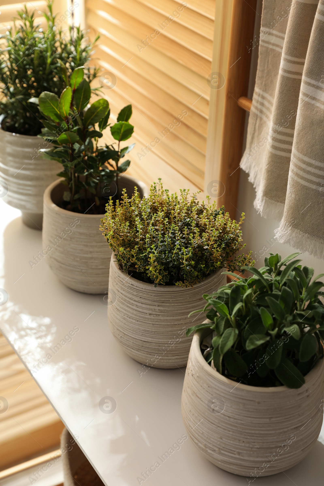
From the camera's point of view, which is nearer: the wooden louvered panel at column 148, row 51 or the sage leaf at column 308, row 347?
The sage leaf.

what depth is the ribbed ceramic pot at column 154, row 317 at
33.8 inches.

Between the surface at column 35, row 401 and the surface at column 271, row 30, what's closest to the camera?
The surface at column 271, row 30.

Not the pixel distance, the real one: how far is the wooden louvered panel at column 148, row 51 from the green foliage at column 171, row 237?
16.0 inches.

Please tell me whether the green foliage at column 171, row 237 or the surface at column 245, row 323 is farther from the camera.
The green foliage at column 171, row 237.

Not the pixel distance, the real one: how far is the ribbed ceramic pot at column 154, row 317 from the sage leaf at column 308, row 347?
8.2 inches.

